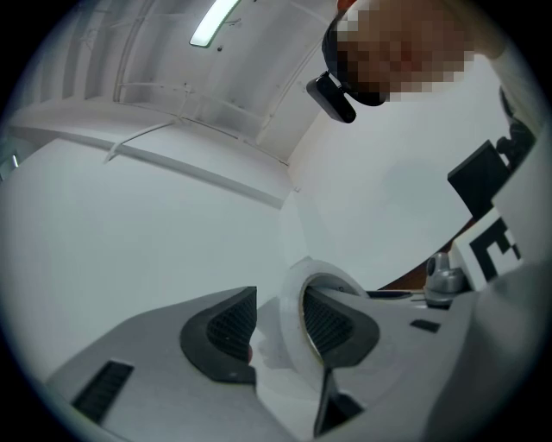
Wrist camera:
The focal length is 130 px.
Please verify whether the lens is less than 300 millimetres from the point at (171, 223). No.
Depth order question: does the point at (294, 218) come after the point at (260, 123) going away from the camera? No.
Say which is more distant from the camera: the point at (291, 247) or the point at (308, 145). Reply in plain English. Given the point at (291, 247) and the point at (308, 145), the farther one from the lens is the point at (308, 145).
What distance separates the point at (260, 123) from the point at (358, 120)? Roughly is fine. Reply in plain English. The straight-line distance between the point at (260, 123) and the point at (358, 120) is 1148 millimetres.
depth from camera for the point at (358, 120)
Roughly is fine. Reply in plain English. In this image, the depth of the point at (358, 120) is roughly 767 millimetres.
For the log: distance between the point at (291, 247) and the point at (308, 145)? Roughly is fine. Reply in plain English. The direct distance between the point at (291, 247) and the point at (308, 145) works out to 1188 millimetres.
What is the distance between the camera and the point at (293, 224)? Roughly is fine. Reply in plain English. Measured from the camera, the point at (293, 224) is 753 millimetres away.
